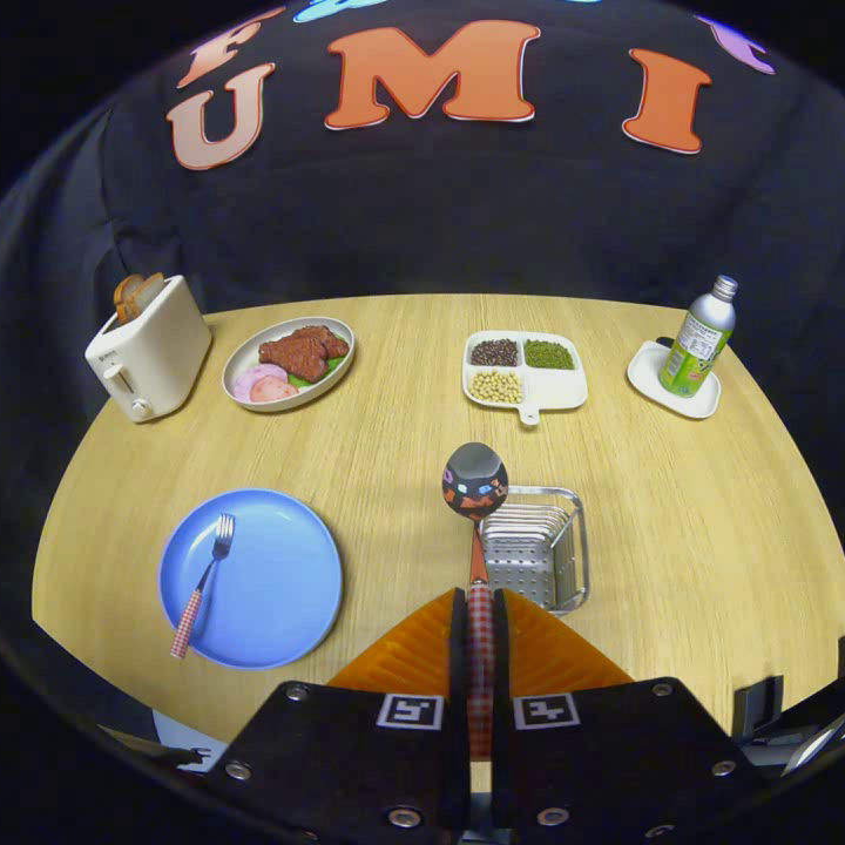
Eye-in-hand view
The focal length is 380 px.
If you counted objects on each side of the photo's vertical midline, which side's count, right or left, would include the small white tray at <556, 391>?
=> right
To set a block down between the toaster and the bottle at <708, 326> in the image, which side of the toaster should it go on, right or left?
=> right
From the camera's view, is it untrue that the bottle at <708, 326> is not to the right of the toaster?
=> yes
